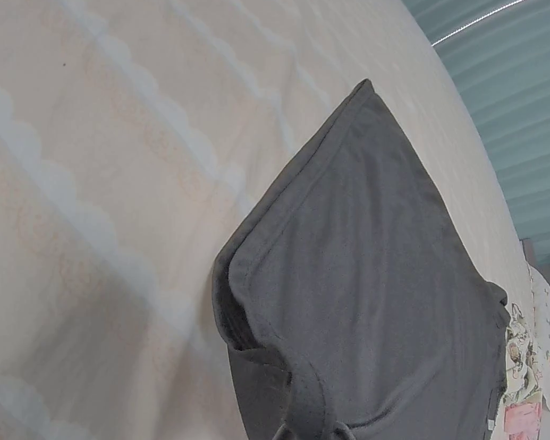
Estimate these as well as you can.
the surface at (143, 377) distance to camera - 105mm
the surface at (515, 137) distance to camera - 1152mm
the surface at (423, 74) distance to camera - 607mm
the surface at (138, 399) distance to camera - 99mm
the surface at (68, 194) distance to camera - 114mm
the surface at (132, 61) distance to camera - 155mm
